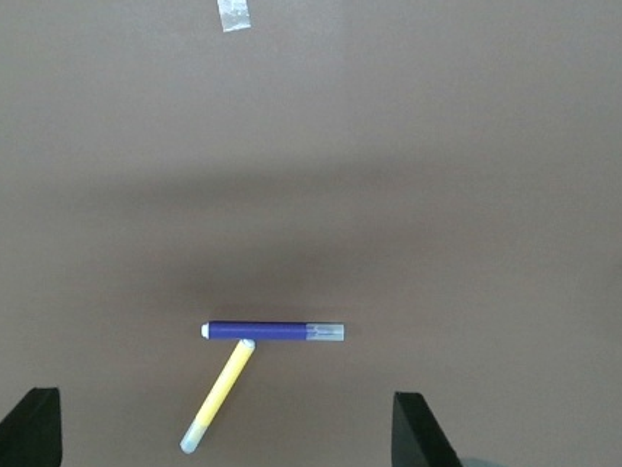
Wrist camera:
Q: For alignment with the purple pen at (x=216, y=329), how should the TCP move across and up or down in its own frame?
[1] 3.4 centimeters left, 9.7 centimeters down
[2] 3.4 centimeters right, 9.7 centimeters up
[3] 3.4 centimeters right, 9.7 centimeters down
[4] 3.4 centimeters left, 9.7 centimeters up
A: 1
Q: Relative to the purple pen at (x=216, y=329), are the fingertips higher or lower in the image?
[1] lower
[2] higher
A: 1
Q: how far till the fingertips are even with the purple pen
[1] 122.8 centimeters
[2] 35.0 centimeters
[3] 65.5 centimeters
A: 2
